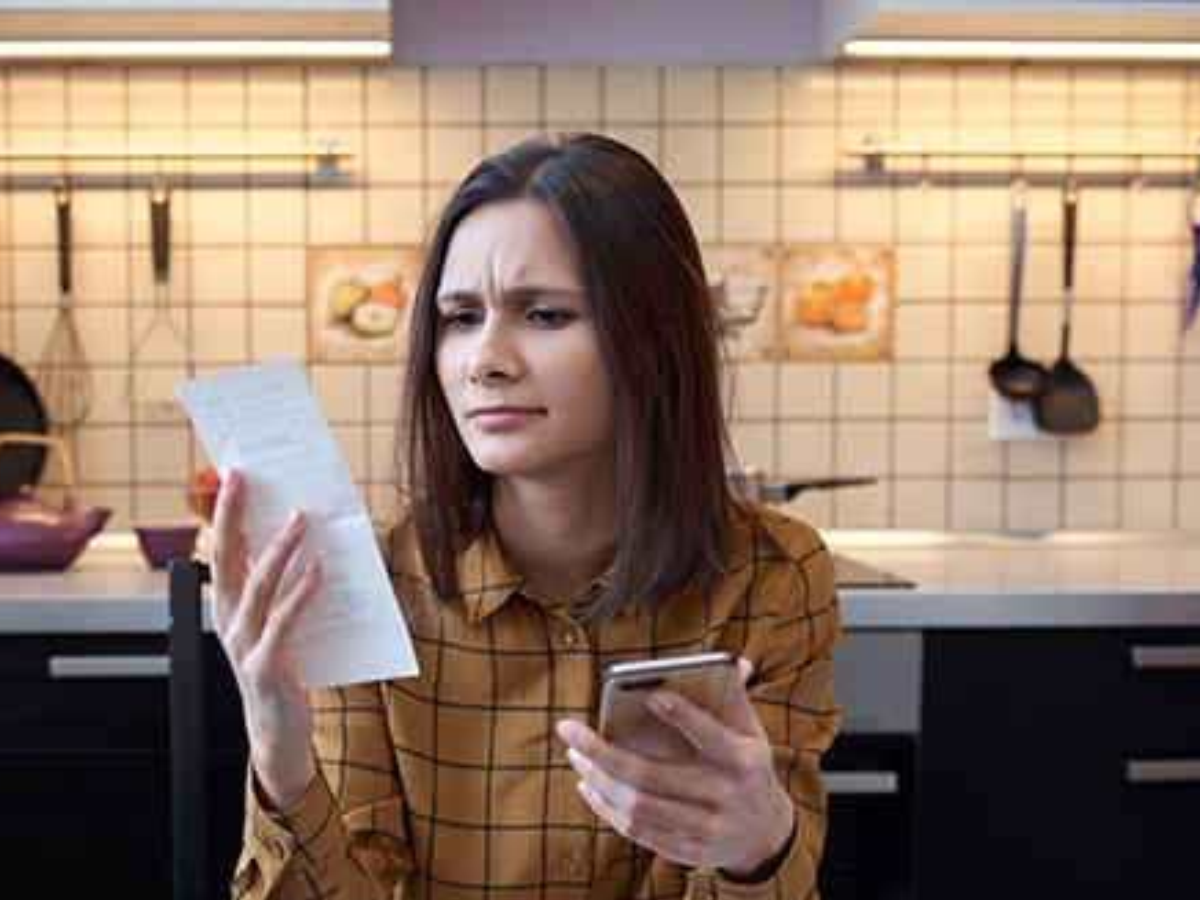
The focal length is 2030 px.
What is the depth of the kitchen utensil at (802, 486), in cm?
281.6
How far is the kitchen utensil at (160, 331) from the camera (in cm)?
303.5
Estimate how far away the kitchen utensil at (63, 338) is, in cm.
302.5
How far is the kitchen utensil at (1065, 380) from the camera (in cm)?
304.1
